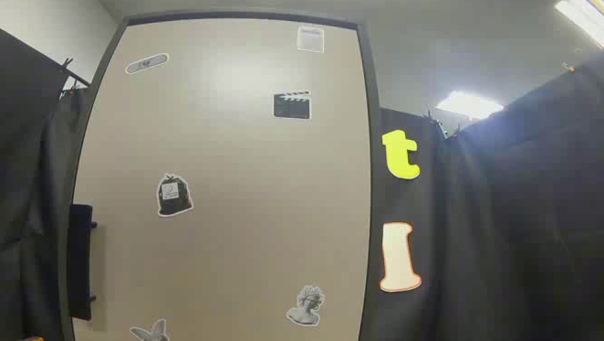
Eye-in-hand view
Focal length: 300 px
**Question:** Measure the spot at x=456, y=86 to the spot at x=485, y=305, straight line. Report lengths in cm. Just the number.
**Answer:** 231.1

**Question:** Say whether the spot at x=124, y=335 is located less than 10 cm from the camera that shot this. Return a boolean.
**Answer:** false

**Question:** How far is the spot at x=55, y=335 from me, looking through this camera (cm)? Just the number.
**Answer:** 62.2

